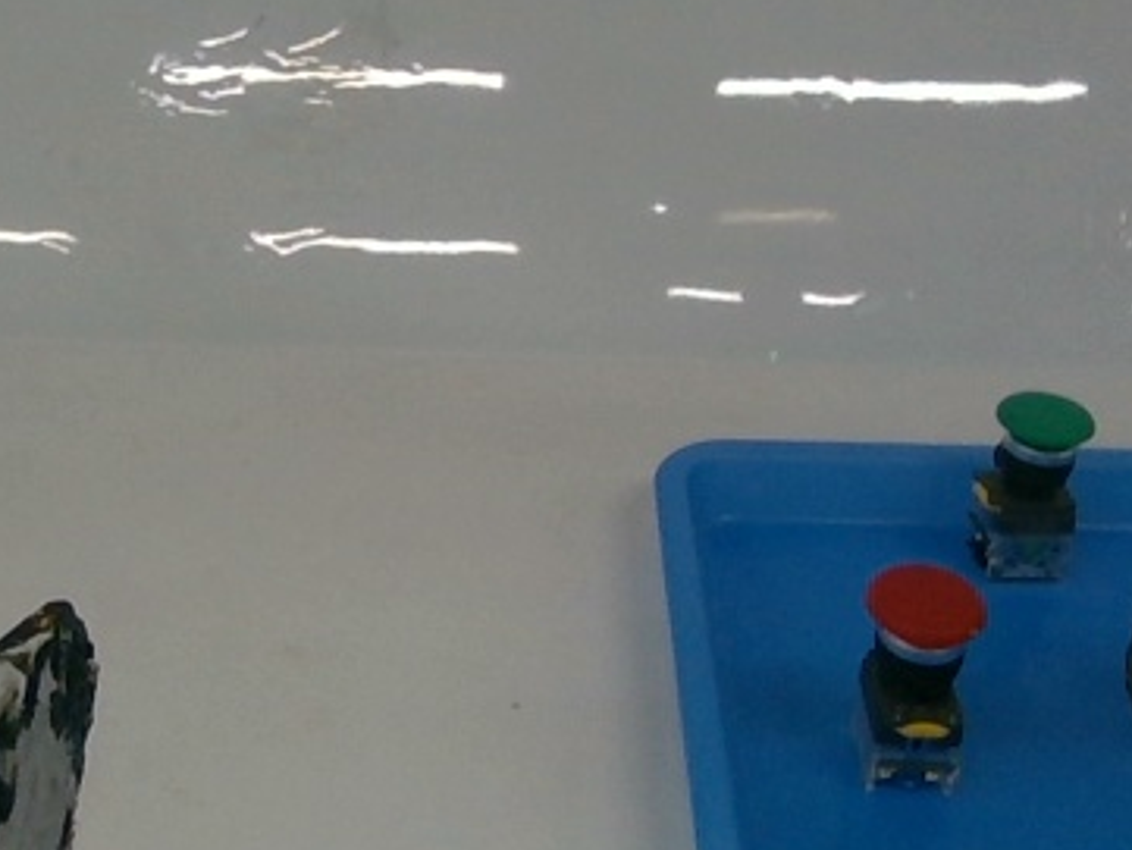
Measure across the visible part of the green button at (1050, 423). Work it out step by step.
Real size: about 3.7 cm
Endpoints: (998, 406), (1090, 436)
Size in the image = sqrt((1090 - 998)^2 + (436 - 406)^2) = 97 px
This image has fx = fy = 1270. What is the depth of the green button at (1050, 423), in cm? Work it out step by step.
Depth = focal length * real size / size in the image = 1270 * 3.7 / 97 = 48.4 cm
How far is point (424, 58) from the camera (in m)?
0.711
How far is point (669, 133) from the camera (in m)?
0.710
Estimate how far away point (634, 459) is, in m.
0.625
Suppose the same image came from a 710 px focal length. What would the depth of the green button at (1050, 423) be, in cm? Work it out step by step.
Depth = focal length * real size / size in the image = 710 * 3.7 / 97 = 27.1 cm
